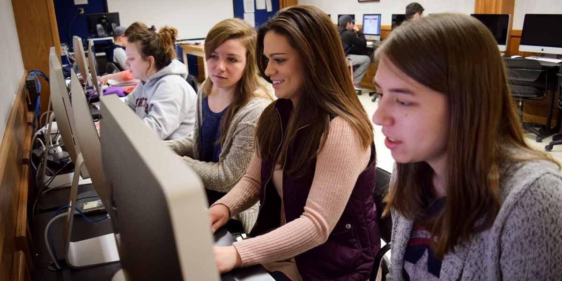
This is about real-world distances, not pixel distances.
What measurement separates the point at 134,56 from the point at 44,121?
128 cm

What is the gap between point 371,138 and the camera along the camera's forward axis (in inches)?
49.1

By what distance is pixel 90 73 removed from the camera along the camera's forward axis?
3656 mm

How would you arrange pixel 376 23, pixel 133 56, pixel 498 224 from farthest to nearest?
pixel 376 23 → pixel 133 56 → pixel 498 224

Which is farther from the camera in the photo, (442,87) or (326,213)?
(326,213)

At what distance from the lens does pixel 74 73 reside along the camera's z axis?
117 cm

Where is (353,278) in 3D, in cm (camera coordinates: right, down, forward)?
(20, 38, 122)

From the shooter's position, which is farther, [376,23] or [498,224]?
[376,23]

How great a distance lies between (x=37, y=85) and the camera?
2889 millimetres

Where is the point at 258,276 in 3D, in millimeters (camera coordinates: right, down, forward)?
(-50, 305, 988)

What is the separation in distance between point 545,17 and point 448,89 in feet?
15.3

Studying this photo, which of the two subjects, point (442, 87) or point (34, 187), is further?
point (34, 187)

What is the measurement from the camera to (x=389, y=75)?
0.83 meters

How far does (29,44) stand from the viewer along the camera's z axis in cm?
345

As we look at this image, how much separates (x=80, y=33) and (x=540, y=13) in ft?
21.8

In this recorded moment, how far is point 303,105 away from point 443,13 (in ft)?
1.80

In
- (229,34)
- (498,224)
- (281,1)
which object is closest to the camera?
(498,224)

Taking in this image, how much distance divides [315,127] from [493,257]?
59cm

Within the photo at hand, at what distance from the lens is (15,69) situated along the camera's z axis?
262 centimetres

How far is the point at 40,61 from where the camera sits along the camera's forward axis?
3482 mm

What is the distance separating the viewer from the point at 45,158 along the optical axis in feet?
5.61

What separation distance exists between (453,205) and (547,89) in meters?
4.51

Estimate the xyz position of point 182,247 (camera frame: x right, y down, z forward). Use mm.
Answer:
(-77, 83, 343)
